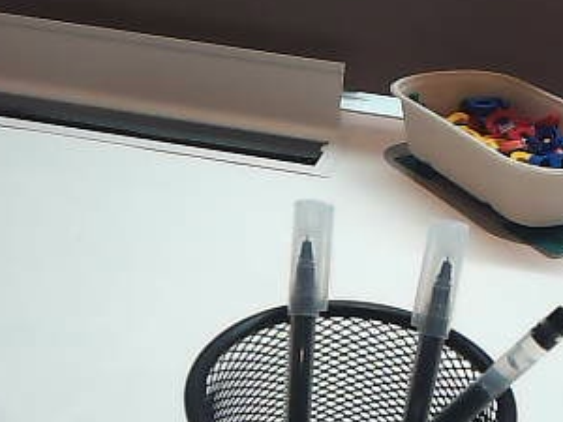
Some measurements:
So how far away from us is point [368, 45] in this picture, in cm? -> Depth: 71 cm.
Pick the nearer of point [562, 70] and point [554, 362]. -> Point [554, 362] is closest.
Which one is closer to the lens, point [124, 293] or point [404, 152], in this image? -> The closer one is point [124, 293].
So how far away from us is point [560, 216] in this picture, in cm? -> I'd estimate 52 cm.
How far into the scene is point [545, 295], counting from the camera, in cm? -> Around 48 cm.
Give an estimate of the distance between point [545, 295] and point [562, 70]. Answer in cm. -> They're about 27 cm apart.
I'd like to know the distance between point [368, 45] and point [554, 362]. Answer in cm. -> Somewhere around 37 cm.
